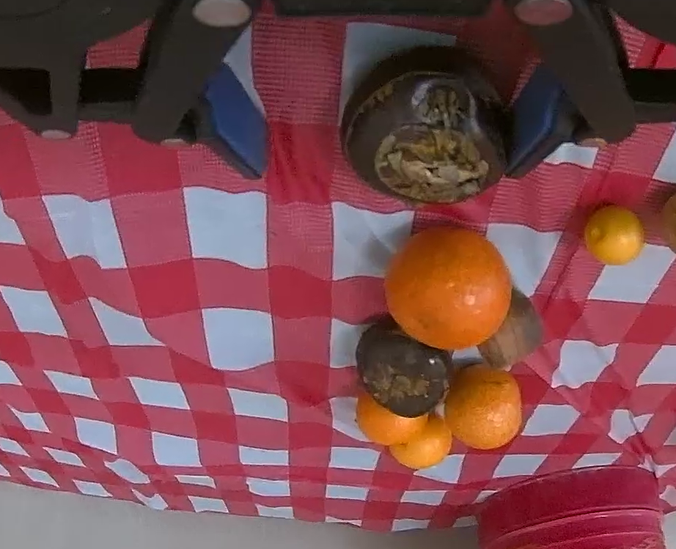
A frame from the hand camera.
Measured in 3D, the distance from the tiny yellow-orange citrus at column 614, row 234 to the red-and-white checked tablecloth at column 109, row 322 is 0.207 m.
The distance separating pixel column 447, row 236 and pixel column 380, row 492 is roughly 0.253 m.
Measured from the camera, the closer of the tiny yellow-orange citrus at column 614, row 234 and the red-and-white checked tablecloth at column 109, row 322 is the tiny yellow-orange citrus.
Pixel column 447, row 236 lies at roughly 0.170 m from the camera.
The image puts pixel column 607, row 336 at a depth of 0.223 m.
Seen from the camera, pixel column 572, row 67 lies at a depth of 0.067 m.
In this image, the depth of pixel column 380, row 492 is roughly 0.362 m.
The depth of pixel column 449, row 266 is 0.164 m.
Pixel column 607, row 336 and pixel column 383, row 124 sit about 0.157 m from each other.
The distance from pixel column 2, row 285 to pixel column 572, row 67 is 0.244 m.
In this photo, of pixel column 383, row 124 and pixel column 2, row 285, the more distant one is pixel column 2, row 285.
